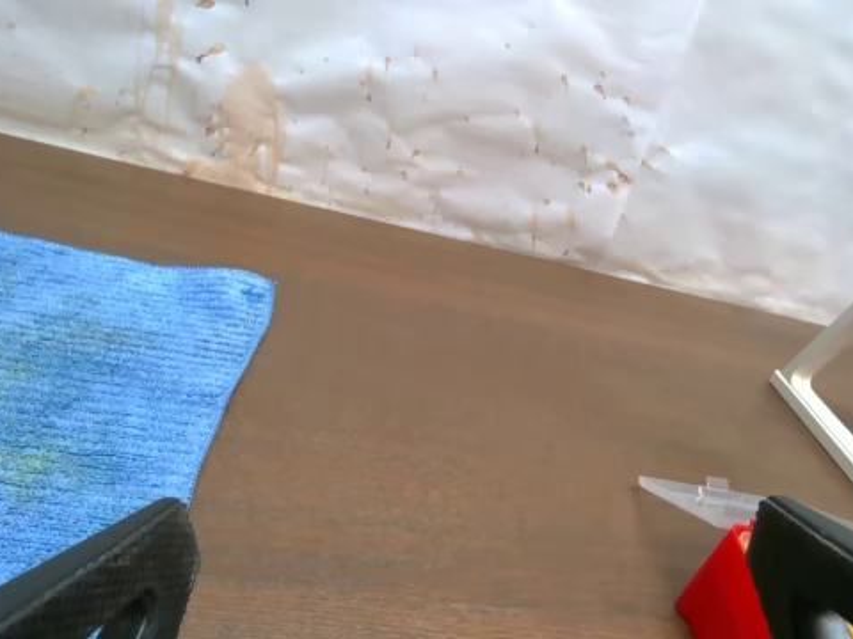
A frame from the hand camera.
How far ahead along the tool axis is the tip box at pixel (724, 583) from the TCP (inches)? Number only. 4.8
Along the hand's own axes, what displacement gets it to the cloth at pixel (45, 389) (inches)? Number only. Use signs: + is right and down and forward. (-8.9, +3.5, +6.5)
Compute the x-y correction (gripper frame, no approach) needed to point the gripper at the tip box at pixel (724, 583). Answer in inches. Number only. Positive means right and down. (+4.6, +6.1)
